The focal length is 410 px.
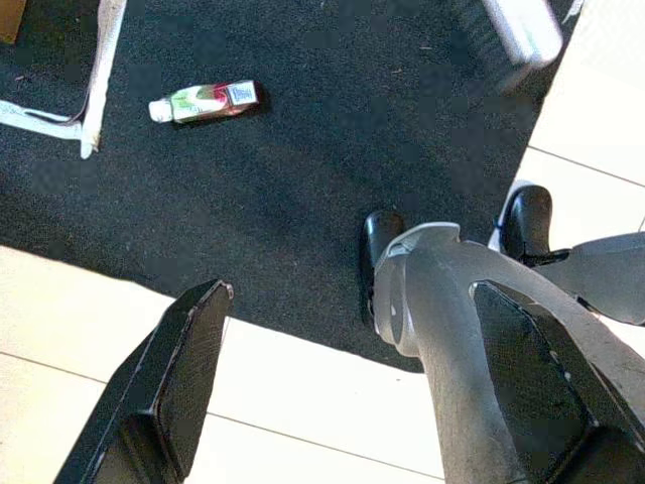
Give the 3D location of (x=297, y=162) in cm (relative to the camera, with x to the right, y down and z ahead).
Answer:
(-4.0, -12.2, 62.3)

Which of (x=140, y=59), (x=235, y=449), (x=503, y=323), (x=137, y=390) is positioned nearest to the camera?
(x=137, y=390)

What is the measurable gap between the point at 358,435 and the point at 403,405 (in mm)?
95

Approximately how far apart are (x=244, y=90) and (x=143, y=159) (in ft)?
0.607

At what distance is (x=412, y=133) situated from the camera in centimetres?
62.0

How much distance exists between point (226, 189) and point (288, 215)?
0.102 m

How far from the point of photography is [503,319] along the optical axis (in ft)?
0.320

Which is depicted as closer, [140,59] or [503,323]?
[503,323]

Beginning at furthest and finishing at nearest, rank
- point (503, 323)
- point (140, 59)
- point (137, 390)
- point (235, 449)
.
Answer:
point (235, 449) → point (140, 59) → point (503, 323) → point (137, 390)

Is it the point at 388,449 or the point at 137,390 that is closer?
the point at 137,390

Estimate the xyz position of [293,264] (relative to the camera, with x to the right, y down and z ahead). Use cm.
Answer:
(-4.8, 3.3, 64.4)

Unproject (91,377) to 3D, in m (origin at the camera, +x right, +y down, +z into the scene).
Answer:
(-0.399, 0.229, 0.704)

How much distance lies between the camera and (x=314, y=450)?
28.56 inches

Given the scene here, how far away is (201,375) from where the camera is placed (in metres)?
0.089

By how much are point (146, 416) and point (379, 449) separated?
2.434 ft

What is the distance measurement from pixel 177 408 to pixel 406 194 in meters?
0.588

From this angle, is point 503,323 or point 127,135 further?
point 127,135

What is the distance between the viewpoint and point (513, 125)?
628 mm

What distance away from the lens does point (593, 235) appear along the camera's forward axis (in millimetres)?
662

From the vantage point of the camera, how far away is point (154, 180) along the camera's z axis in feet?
2.033

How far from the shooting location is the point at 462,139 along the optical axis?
2.054 ft

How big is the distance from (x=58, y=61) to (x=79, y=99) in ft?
0.198

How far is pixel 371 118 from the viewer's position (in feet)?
2.018
